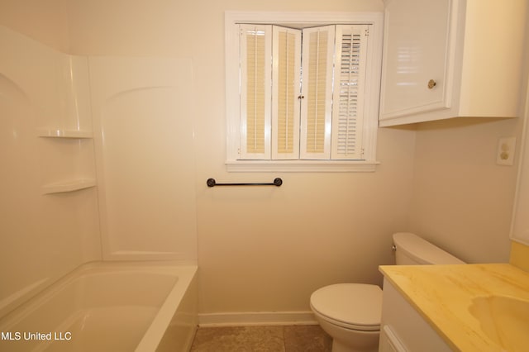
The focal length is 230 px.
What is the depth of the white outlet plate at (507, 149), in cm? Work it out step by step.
Edges: (507, 137), (504, 165)
Physical span ~ 12.4 cm
Span in the image = sqrt((507 - 504)**2 + (165 - 137)**2) = 28 px
Distance = focal length * physical span / span in the image = 230 * 12.4 / 28 = 101.9 cm
